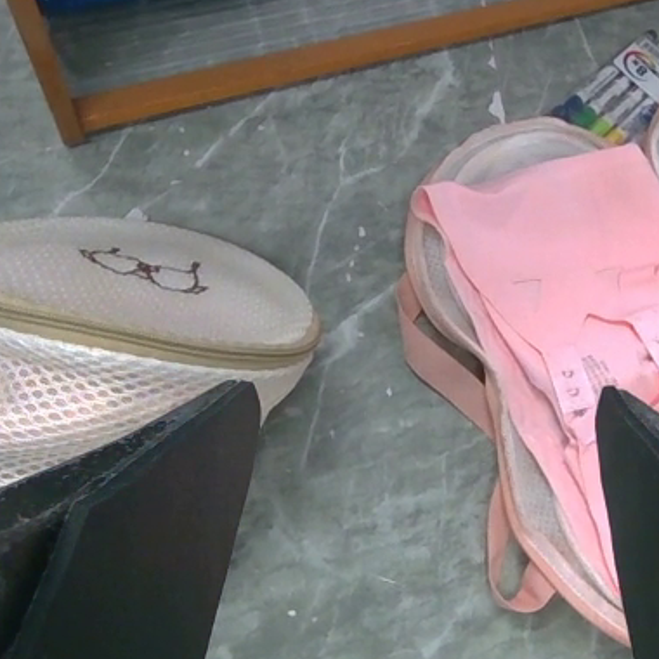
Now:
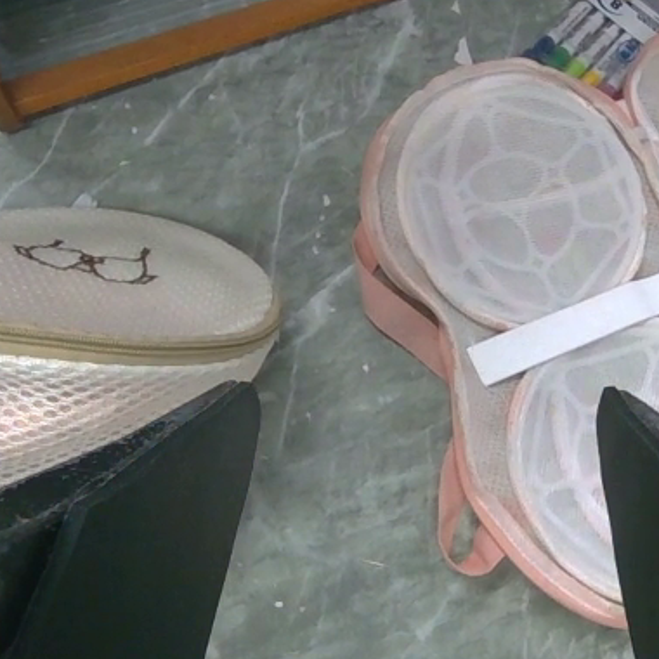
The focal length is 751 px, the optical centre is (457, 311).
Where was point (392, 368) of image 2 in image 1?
[414, 394]
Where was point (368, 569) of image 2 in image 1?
[379, 585]
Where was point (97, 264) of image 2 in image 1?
[153, 272]
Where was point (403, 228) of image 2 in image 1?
[434, 262]
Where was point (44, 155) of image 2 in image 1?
[100, 169]
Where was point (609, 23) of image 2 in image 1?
[634, 87]
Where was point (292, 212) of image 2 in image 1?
[328, 240]
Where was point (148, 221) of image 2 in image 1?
[196, 237]
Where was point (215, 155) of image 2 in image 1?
[261, 181]
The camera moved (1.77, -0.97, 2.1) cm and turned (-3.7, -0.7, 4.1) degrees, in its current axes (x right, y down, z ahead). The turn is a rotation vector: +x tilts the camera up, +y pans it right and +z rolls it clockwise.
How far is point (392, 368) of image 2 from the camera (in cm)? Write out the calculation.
In image 1: (414, 394)
Lens distortion: small
Without the rotation = (414, 394) rotated by (3.7, 0.7, -4.1) degrees = (428, 348)
Shift in x = 428 - 392 = 36 px
Pixels from centre = 428 - 457 = -29 px
Depth = (focal length * move right - pixels from centre * move ahead) / shift = (751 * 1.77 - (-29) * 2.1) / 36 = (1329.27 - (-60.9)) / 36 = 1390.17 / 36 = 38.6 cm
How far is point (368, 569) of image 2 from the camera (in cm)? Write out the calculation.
In image 1: (379, 585)
Lens distortion: small
Without the rotation = (379, 585) rotated by (3.7, 0.7, -4.1) degrees = (407, 535)
Shift in x = 407 - 368 = 39 px
Pixels from centre = 407 - 457 = -50 px
Depth = (focal length * move right - pixels from centre * move ahead) / shift = (751 * 1.77 - (-50) * 2.1) / 39 = (1329.27 - (-105)) / 39 = 1434.27 / 39 = 36.8 cm
